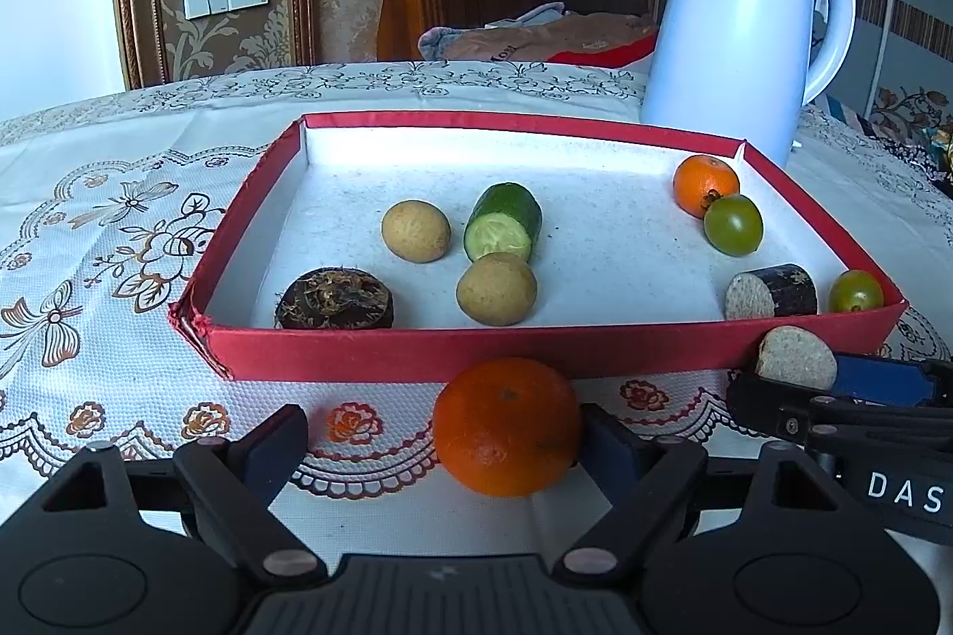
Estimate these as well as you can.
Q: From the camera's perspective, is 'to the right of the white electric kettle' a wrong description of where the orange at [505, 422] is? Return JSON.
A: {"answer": "yes"}
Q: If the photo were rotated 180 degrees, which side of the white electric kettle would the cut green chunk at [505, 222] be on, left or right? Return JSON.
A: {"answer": "right"}
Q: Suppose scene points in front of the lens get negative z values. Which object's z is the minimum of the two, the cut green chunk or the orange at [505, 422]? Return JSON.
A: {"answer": "the cut green chunk"}
